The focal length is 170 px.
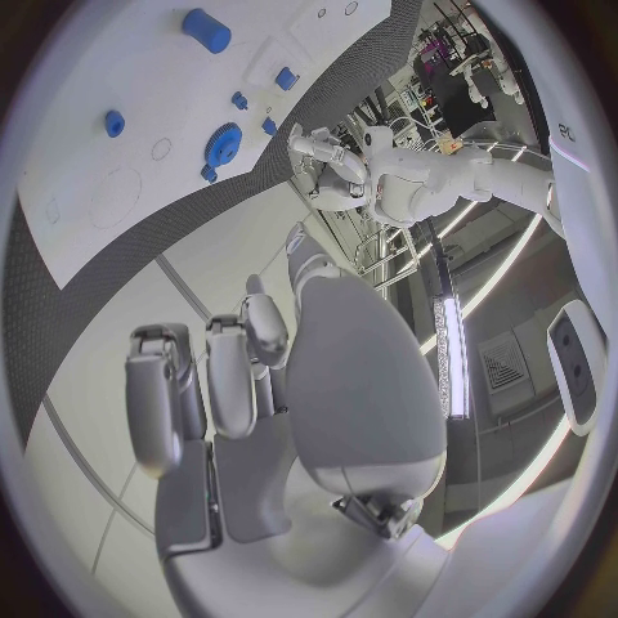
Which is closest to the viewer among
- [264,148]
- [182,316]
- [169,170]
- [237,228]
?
[169,170]

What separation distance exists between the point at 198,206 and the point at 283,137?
0.813 ft

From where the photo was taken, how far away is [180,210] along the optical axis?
0.888 feet

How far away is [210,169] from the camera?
22.0cm

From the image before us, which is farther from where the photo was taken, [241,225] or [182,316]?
[241,225]

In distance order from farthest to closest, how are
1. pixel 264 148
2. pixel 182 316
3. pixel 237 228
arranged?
pixel 237 228
pixel 182 316
pixel 264 148

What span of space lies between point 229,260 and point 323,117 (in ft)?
2.180

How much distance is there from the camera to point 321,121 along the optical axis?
0.416 meters

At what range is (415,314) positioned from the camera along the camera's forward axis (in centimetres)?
260.6

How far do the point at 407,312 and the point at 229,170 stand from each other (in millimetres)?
3117

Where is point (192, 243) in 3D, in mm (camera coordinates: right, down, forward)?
(-513, -241, 693)

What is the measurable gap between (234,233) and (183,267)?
31.3 cm

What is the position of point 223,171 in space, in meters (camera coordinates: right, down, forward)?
(-0.158, -0.217, 0.284)

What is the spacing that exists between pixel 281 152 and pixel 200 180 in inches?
11.23

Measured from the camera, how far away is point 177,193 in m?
0.215

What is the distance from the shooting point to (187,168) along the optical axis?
187mm

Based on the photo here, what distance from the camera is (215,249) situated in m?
0.776

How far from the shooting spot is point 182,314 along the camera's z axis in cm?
63.3

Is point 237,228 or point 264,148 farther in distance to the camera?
point 237,228

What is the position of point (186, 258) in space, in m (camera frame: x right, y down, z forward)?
(-0.526, -0.182, 0.668)

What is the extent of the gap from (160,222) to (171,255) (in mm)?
506

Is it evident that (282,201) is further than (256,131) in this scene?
Yes

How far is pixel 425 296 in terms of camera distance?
2579 mm
